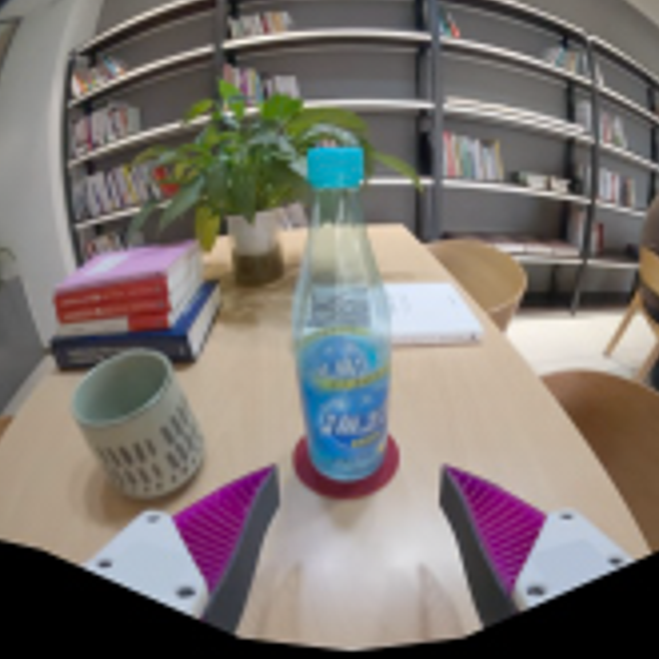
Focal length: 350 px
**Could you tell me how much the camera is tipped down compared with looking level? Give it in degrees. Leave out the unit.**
29

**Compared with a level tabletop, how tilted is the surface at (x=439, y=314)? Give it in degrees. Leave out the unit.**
1

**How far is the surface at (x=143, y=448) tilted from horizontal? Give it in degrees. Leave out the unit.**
87

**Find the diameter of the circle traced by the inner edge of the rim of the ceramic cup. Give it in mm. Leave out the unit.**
89

